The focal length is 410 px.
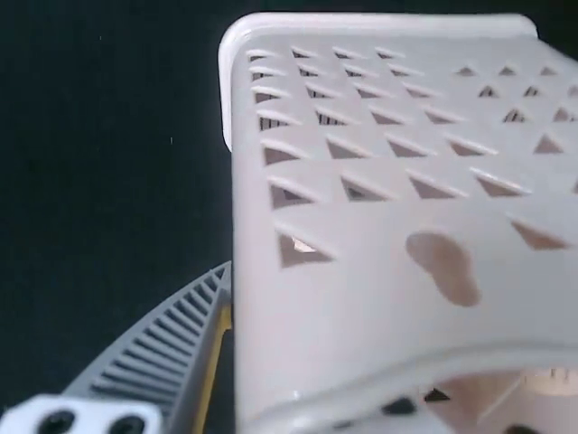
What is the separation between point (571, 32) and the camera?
0.212 meters

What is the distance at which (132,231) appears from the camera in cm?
23.5

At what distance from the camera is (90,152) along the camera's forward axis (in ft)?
0.738

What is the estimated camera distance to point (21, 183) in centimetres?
22.9

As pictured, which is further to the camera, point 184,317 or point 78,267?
point 78,267

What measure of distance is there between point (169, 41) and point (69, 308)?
16.4cm

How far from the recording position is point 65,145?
224 millimetres

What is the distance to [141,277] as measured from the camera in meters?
0.241

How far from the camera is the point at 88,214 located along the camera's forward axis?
23.3 cm

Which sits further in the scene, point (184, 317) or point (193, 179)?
point (193, 179)

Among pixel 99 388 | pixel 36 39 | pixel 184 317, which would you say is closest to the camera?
pixel 99 388

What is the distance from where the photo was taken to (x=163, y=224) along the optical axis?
234 millimetres

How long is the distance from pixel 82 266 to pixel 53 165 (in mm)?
59

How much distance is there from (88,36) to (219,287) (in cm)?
15.3

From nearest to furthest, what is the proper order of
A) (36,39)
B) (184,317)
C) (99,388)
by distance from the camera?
(99,388) < (184,317) < (36,39)

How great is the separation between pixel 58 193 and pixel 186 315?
5.48 inches

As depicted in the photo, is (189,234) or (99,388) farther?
(189,234)

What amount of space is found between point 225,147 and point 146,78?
0.177ft

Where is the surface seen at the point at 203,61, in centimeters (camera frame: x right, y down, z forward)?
(-3.9, -7.8, 21.3)

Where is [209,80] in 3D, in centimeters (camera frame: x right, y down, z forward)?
(-3.6, -6.8, 21.5)

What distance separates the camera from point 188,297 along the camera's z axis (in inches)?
5.66

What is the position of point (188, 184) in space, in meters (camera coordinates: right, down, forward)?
(-0.051, -0.015, 0.229)

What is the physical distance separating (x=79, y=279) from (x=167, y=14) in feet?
0.511
